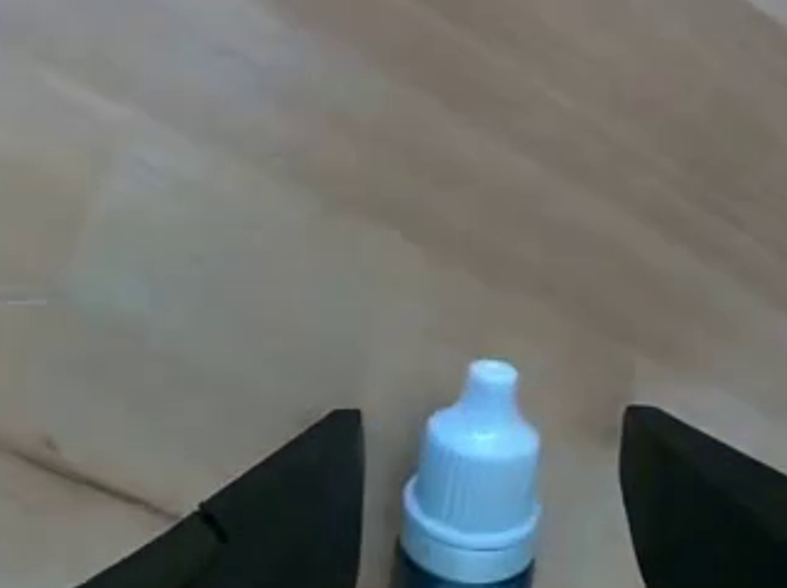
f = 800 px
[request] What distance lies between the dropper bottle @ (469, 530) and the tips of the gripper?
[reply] 15 mm
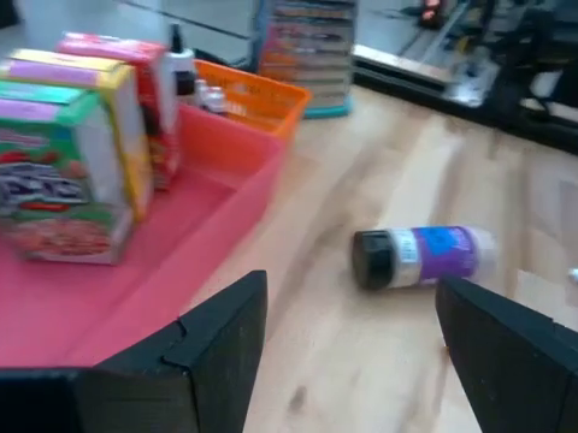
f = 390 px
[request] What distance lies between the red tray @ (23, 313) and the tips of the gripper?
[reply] 258 mm
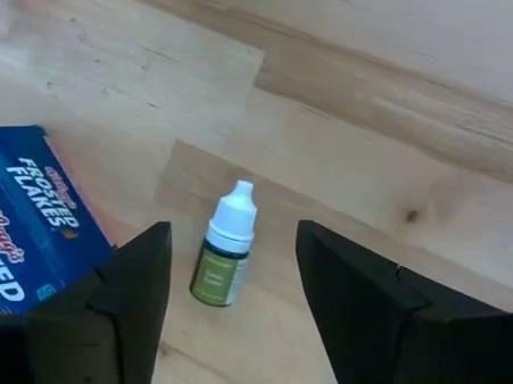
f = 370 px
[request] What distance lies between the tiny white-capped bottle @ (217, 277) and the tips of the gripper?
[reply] 35 mm
